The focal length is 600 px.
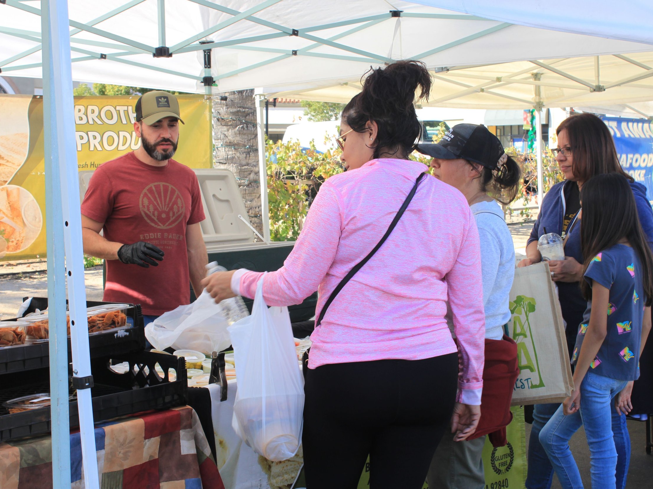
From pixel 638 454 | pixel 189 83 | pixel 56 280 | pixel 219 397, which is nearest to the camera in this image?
pixel 56 280

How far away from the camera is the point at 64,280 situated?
55.5 inches

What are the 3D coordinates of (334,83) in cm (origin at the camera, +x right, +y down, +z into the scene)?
(6, -133, 491)

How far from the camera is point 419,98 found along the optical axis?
5.07 feet

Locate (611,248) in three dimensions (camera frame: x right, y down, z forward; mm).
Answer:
(1106, 14, 2310)

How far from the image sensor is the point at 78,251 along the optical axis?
1.38 meters

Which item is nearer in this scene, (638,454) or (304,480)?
(304,480)

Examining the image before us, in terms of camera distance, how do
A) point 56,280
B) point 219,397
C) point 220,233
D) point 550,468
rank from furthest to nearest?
point 220,233 > point 550,468 > point 219,397 > point 56,280

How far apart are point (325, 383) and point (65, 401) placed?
0.61 meters

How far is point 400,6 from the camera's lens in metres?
3.79

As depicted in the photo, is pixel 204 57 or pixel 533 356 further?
pixel 204 57

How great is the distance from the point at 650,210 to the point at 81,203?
2584 mm

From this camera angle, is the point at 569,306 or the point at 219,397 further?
the point at 569,306

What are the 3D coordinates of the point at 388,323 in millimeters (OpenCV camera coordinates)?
(147, 188, 1426)

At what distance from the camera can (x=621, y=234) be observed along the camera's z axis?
231 cm

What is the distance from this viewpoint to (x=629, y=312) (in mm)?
2320

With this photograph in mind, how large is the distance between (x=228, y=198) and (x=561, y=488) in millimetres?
2725

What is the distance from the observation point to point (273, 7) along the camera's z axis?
3.82 m

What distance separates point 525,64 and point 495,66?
0.30 meters

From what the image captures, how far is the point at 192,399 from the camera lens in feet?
6.18

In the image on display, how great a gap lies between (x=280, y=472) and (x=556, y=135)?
1.98 m

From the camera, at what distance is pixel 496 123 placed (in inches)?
1026

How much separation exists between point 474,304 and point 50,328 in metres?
1.08
